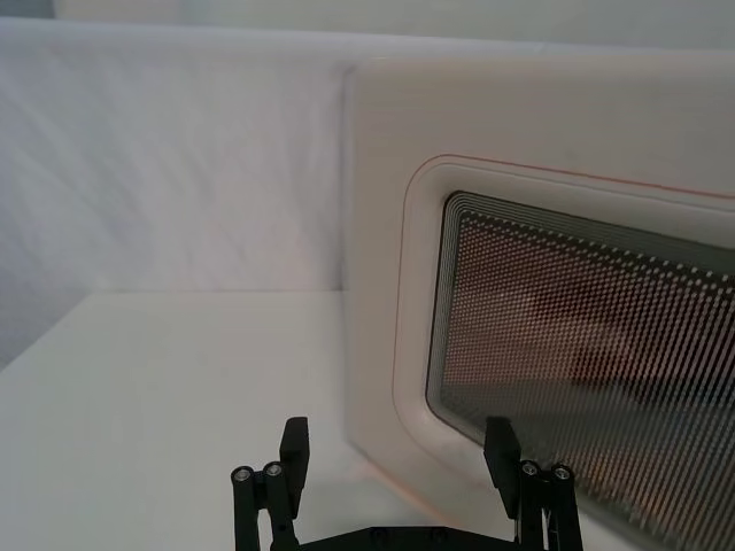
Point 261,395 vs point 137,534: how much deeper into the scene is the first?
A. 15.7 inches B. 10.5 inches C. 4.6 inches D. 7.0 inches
C
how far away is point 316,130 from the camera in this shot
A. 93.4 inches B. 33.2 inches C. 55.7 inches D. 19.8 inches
D
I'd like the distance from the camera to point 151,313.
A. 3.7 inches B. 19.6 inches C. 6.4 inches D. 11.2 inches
B
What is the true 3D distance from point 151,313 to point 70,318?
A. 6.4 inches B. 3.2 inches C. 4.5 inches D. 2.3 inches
B
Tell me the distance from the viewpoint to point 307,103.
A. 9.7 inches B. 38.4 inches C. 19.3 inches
C
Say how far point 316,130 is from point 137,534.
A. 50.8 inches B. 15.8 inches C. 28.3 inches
B
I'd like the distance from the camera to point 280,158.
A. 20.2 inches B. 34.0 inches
A
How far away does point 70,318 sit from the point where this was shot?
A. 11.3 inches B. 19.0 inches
B
